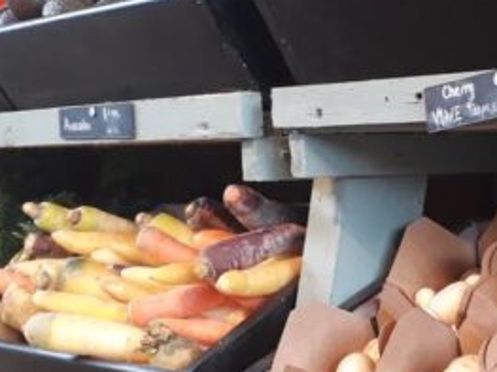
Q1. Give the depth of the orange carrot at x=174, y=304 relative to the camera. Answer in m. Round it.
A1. 1.6

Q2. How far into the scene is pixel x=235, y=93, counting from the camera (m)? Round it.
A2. 1.5

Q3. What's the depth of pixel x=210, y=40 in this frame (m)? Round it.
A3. 1.5

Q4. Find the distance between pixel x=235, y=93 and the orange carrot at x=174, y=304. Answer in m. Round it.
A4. 0.3

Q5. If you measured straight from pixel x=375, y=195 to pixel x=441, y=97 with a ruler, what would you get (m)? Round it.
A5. 0.3

